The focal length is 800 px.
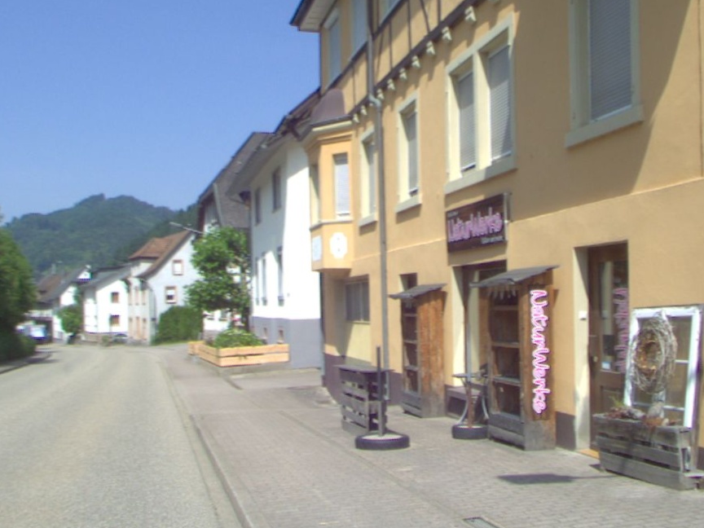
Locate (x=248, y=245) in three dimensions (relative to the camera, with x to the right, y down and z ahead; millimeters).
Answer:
(-5246, -870, 39938)

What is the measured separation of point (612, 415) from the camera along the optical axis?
8.15 metres

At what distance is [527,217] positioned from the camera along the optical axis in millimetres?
9658

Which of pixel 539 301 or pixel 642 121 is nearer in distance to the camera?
pixel 642 121

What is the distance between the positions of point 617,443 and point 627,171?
257 cm

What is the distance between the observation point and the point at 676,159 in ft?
23.1

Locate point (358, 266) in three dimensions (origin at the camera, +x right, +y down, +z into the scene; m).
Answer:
(0.12, 0.05, 17.13)

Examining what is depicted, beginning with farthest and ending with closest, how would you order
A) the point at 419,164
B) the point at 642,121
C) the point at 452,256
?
the point at 419,164
the point at 452,256
the point at 642,121

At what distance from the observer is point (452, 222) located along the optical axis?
11.6 metres

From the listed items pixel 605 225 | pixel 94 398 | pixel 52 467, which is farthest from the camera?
pixel 94 398

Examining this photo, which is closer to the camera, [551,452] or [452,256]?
[551,452]

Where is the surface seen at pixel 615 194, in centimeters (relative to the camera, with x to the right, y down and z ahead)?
(253, -63, 790)

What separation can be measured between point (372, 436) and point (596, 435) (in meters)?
2.65

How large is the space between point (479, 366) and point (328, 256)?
6.62 m

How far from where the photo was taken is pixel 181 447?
35.7 ft

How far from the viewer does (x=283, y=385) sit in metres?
22.1

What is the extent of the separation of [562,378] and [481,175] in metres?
3.08

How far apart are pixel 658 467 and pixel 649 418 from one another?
575 mm

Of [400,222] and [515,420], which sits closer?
[515,420]

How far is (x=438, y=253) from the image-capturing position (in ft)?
40.8

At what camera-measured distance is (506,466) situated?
7.88 m

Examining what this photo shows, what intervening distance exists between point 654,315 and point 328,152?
11.6m

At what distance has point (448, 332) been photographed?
12.1 metres
